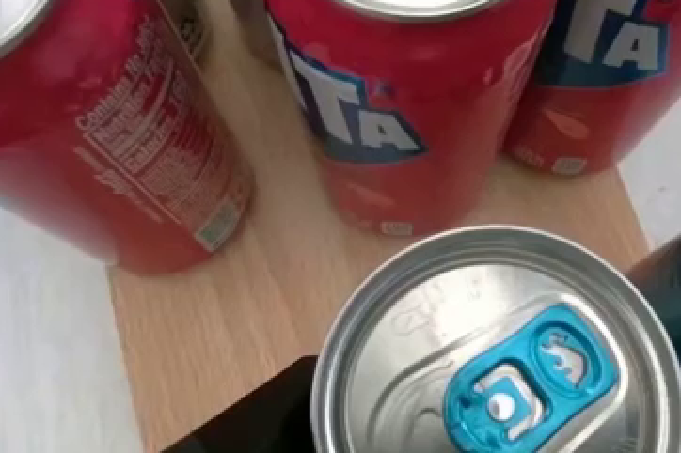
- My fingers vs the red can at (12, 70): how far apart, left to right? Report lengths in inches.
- Left: 3.3 inches.
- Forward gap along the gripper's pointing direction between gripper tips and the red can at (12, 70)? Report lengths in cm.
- 1.9 centimetres.
